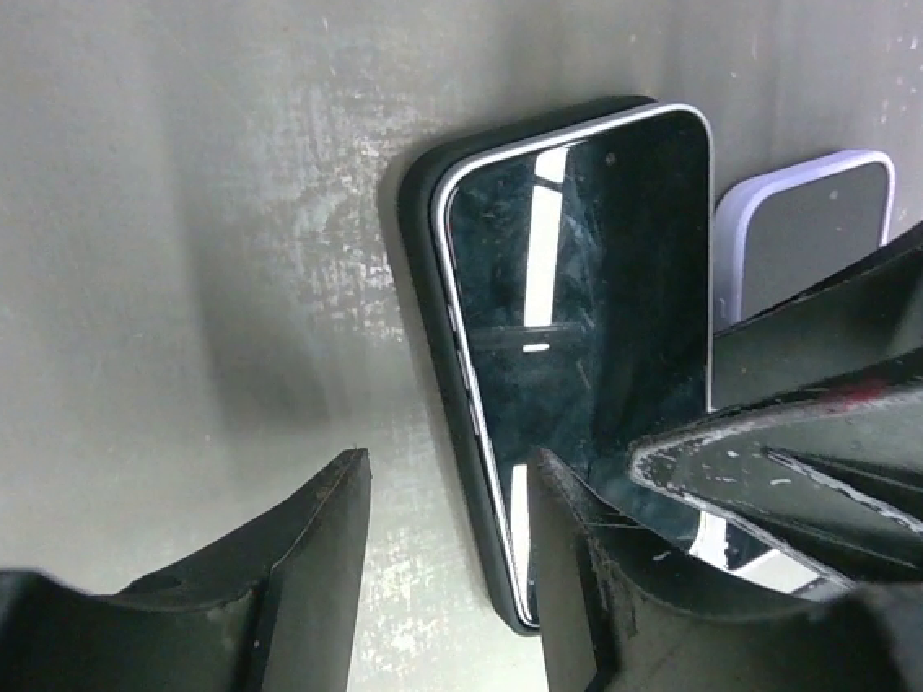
Can you tell how far the phone located at (557,232) is from the camera? Tell me briefly. The phone located at (557,232) sits 15.0 cm from the camera.
How far apart sideways are the gripper tips and the phone located at (557,232), and in what direction? Answer in a sentence. The left/right gap between the gripper fingers and the phone located at (557,232) measures 2.6 cm to the right.
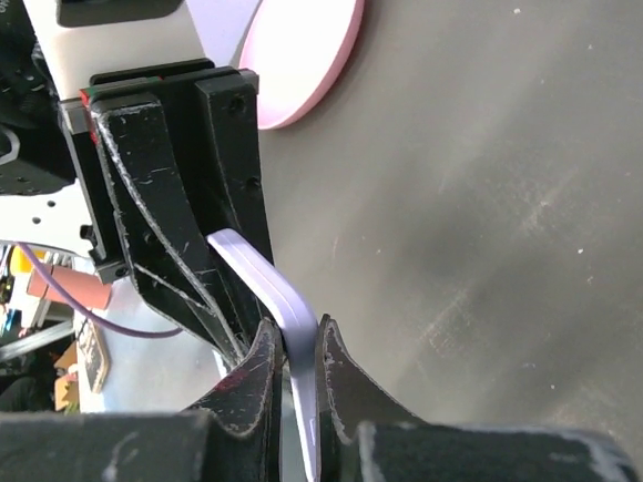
Can you tell how far the pink plate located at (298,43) is from the camera? Tell me briefly. The pink plate sits 47.1 cm from the camera.
How far apart sideways are the gripper tips and the pink plate, and in what direction? Answer in a sentence. The left/right gap between the gripper fingers and the pink plate measures 1.2 cm to the left.
